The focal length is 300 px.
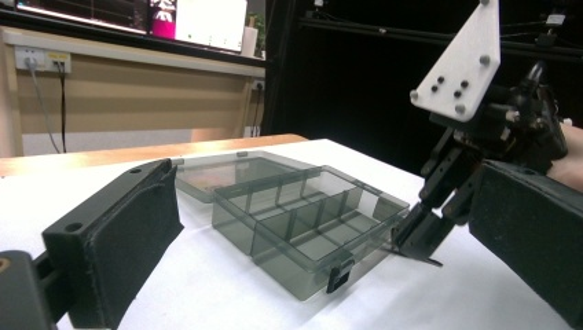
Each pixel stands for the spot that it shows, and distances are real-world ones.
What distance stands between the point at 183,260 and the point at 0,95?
4.737 feet

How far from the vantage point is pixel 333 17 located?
1423mm

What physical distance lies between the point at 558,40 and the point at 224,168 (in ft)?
3.985

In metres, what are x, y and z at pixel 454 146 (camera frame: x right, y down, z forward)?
(0.130, -0.015, 0.238)

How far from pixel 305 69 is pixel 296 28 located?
191 mm

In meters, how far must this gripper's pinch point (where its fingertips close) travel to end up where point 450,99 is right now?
0.129

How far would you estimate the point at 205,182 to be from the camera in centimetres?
38.5

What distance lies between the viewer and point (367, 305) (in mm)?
245

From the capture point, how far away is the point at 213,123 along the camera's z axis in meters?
1.826

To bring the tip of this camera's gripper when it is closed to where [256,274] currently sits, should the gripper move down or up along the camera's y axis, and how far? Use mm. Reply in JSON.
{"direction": "down", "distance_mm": 91}

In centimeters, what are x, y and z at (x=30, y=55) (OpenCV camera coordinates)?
(-103.2, -43.4, 117.3)

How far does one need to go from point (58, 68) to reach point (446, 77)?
5.054 ft

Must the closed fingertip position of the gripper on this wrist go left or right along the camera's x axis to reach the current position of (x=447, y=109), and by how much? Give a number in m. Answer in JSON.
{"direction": "right", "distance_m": 0.090}

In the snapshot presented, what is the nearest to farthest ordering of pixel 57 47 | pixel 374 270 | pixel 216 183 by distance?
pixel 374 270 < pixel 216 183 < pixel 57 47

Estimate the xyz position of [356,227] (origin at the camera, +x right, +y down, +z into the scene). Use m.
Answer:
(0.079, 0.075, 0.362)

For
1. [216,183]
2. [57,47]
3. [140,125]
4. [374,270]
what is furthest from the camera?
[140,125]

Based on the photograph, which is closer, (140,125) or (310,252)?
(310,252)

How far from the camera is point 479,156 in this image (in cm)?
22.1

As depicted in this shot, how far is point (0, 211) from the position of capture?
26.1 cm

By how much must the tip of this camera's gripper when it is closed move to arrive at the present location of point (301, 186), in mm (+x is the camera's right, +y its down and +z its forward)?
(4, 26, 291)

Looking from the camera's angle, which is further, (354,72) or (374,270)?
(354,72)

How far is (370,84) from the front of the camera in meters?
1.400

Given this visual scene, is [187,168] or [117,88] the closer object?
[187,168]

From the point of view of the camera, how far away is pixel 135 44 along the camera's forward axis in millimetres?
1279

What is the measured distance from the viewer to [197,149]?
54.4cm

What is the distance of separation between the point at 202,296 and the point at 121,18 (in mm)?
1713

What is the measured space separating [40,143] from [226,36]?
1.121 m
